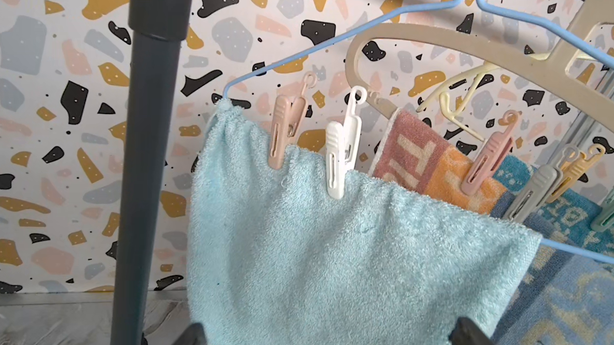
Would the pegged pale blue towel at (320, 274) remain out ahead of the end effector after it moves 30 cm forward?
no
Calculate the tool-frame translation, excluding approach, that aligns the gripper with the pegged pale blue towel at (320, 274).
left: 0.6 cm and down: 11.9 cm
